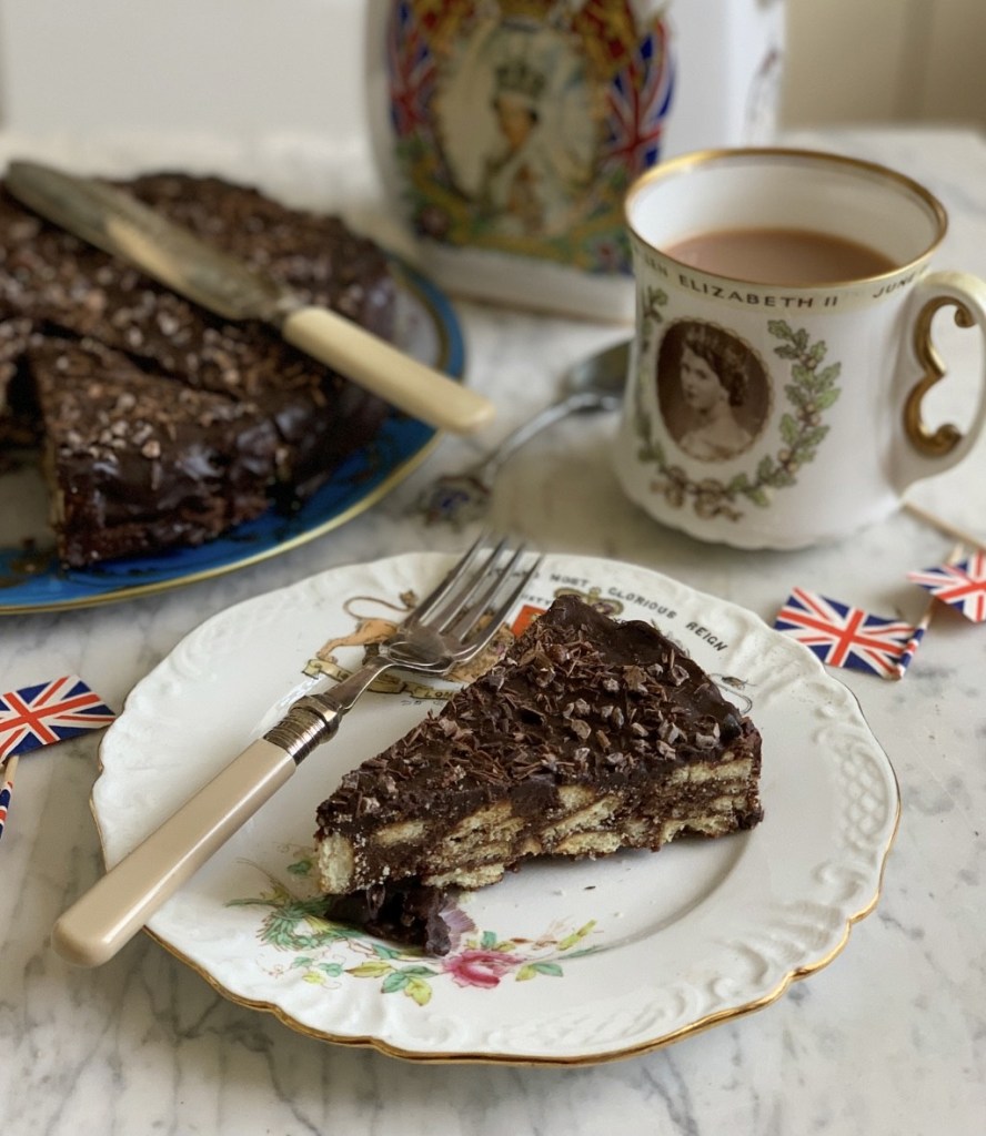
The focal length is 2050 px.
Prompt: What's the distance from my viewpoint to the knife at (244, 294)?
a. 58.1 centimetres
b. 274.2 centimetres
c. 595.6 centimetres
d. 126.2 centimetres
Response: a

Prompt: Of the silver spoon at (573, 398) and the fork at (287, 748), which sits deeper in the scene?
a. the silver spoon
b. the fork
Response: a

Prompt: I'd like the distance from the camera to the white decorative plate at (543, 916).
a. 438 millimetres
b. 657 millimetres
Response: a

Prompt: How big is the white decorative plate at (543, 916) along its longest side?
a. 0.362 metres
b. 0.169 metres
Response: b

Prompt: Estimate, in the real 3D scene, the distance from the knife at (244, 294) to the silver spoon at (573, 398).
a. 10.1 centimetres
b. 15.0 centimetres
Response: a

